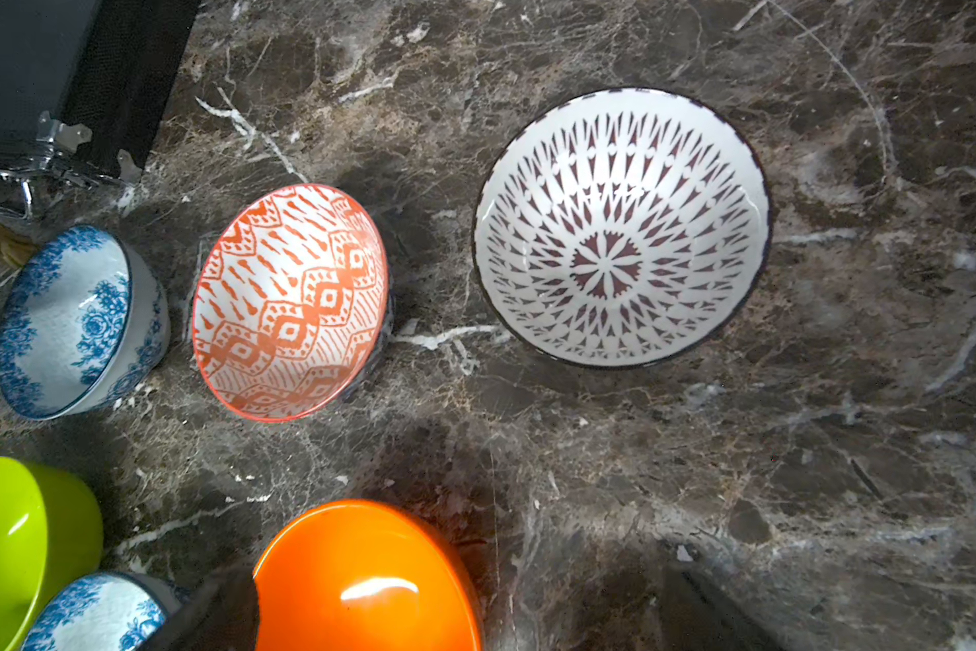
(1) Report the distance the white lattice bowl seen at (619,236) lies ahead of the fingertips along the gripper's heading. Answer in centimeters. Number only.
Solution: 16.0
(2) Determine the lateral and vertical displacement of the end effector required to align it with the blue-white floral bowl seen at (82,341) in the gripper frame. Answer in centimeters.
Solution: left by 26.0 and down by 5.4
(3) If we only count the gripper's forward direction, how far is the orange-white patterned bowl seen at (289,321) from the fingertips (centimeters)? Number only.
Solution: 18.5
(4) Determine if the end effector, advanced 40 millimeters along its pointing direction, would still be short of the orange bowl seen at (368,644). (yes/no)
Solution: yes
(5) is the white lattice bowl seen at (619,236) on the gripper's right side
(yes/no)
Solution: yes
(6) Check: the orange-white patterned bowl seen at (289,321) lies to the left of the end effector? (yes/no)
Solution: yes
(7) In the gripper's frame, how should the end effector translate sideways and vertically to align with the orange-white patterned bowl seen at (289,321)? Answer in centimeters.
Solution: left by 10.2 and down by 2.8
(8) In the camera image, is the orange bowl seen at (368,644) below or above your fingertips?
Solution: below
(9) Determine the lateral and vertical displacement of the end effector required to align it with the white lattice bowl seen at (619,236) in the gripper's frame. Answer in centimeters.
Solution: right by 8.3 and up by 2.8
